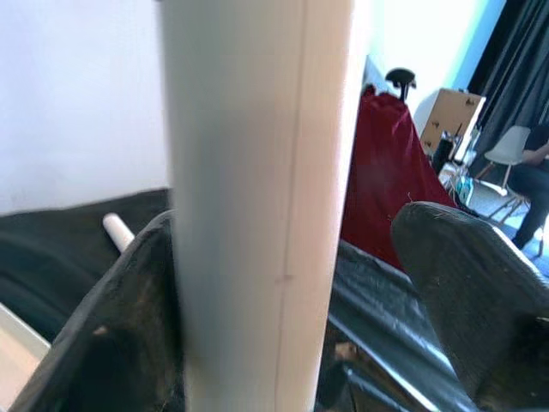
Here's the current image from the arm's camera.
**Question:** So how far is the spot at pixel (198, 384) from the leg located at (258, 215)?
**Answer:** 4.4cm

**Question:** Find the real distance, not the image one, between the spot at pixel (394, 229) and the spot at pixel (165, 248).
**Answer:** 6.5cm

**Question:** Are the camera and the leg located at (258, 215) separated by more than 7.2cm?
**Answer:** no

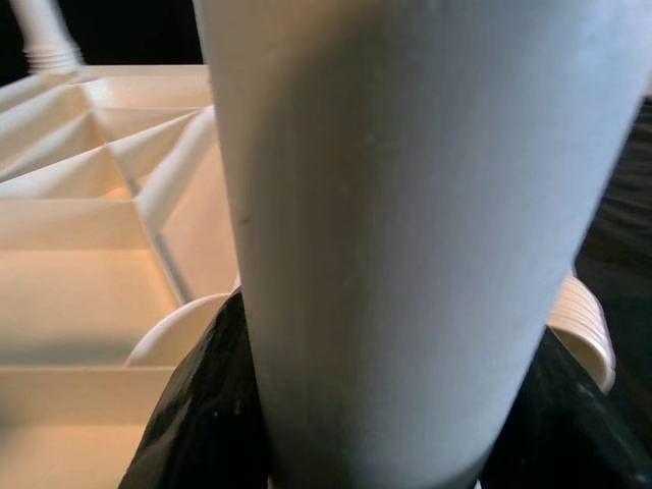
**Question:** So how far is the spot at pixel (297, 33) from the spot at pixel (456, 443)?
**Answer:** 5.5cm

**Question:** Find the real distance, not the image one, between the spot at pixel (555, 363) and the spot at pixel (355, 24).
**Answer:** 5.4cm

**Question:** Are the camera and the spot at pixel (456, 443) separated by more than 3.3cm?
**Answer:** yes

